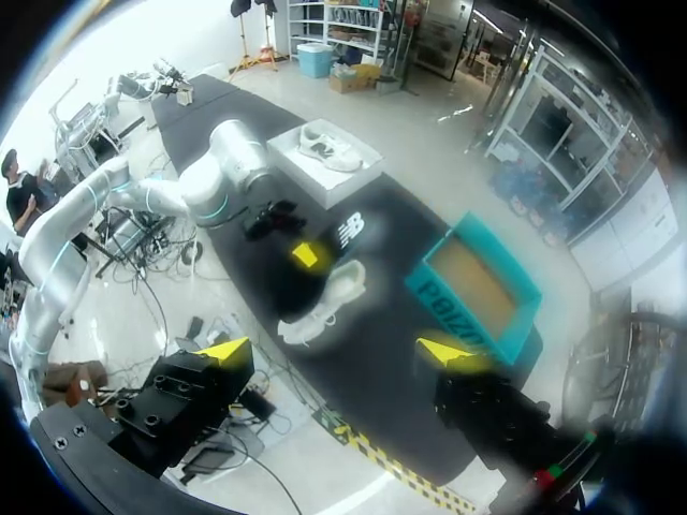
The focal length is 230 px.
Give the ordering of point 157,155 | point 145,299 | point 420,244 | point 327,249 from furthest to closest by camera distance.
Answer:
1. point 157,155
2. point 145,299
3. point 420,244
4. point 327,249

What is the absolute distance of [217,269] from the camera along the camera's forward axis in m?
1.45

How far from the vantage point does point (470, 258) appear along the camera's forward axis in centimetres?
71.2

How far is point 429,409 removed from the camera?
0.52 meters

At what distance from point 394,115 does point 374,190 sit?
2.35 m

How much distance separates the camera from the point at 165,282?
1.38 m

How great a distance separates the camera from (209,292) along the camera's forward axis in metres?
1.38

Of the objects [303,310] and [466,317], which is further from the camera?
[466,317]

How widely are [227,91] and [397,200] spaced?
158.5 centimetres

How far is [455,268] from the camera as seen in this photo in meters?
0.69

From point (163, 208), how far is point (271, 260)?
0.36m

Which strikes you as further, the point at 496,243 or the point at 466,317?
the point at 496,243

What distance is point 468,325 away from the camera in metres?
0.51

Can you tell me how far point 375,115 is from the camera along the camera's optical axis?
7.864ft

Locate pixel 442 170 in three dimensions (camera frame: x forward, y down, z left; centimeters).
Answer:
(202.4, -93.0, -109.4)

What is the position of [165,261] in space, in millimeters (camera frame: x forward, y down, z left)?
(1449, 8, 1372)

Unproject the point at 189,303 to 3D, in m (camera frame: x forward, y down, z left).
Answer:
(1.332, 0.301, 1.032)

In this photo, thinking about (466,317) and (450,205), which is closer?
(466,317)

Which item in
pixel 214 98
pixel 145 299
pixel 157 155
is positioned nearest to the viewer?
pixel 214 98

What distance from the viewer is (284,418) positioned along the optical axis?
39.65 inches

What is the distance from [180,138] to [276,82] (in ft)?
9.72

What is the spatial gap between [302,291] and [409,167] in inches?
79.58

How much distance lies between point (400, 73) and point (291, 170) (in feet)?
11.39
